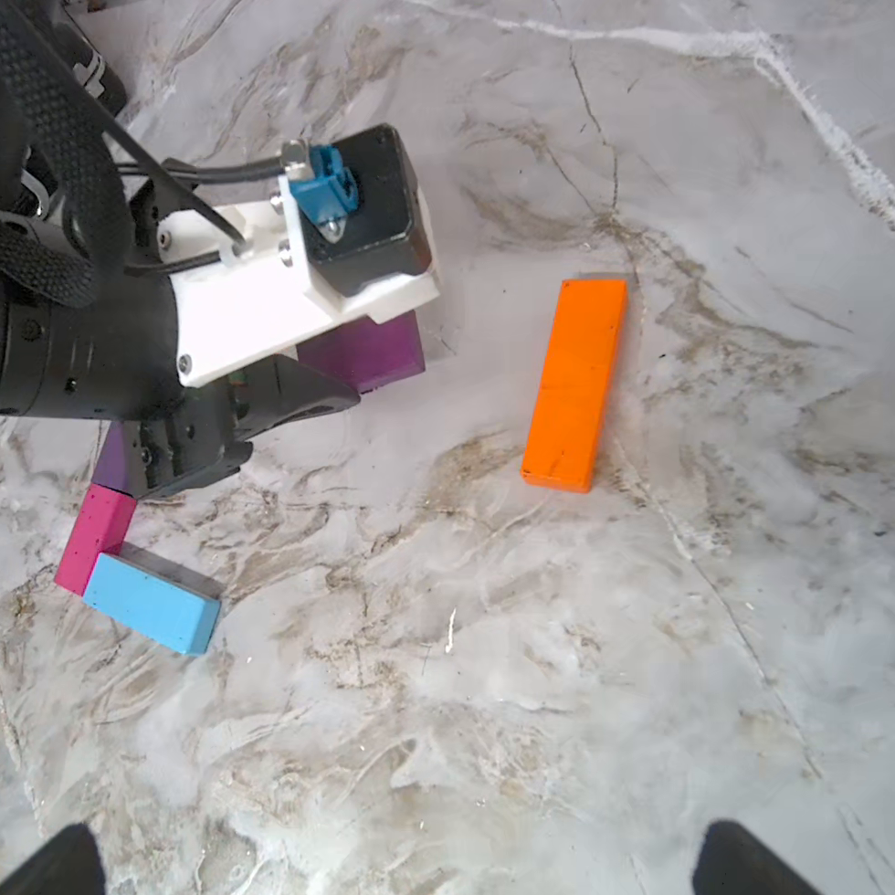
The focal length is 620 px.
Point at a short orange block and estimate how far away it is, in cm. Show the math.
Position in the image: (589, 310)
Opposite edges: (553, 488), (594, 278)
Size in the image = sqrt((594 - 553)^2 + (488 - 278)^2) = 214 px
Real size ≈ 9.1 cm
Distance = focal length * real size / size in the image = 620 * 9.1 / 214 = 26.4 cm
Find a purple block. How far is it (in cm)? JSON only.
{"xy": [108, 477], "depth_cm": 36.8}
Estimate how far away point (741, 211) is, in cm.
26.9
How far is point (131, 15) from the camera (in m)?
0.51
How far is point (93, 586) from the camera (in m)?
0.35
